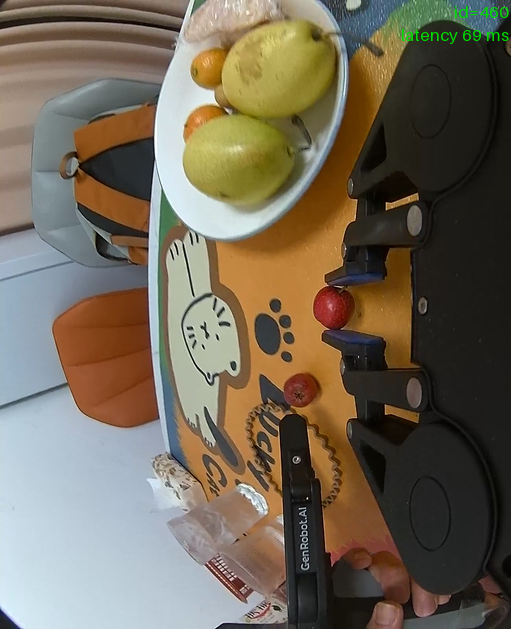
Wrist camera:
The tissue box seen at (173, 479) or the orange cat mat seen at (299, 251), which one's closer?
orange cat mat
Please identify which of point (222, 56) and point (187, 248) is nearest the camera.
point (222, 56)
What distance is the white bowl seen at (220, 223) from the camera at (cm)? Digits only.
20.7
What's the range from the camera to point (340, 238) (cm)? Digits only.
18.0
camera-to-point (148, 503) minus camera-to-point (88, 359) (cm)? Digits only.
-20.8
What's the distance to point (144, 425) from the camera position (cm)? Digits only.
93.3
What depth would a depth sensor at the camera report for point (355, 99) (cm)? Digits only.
14.1
